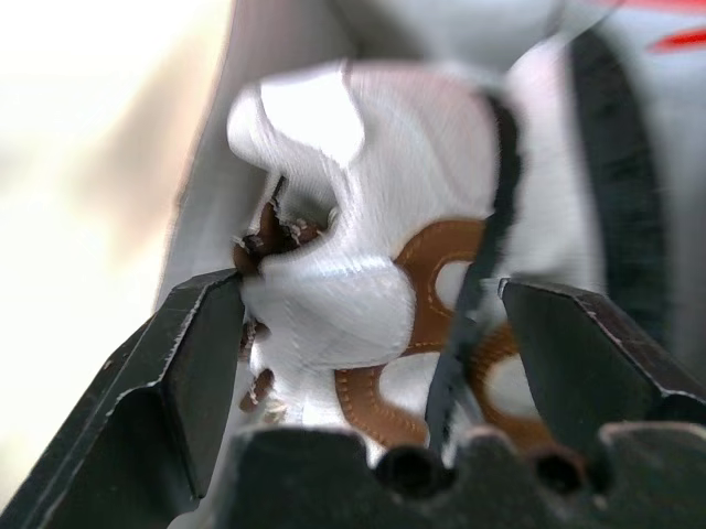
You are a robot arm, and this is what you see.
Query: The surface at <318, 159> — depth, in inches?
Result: 3.5 inches
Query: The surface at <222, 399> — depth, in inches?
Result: 3.1 inches
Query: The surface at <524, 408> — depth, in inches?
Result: 3.7 inches
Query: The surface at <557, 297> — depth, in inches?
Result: 3.1 inches
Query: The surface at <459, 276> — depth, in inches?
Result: 3.9 inches
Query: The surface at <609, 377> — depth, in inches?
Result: 2.7 inches
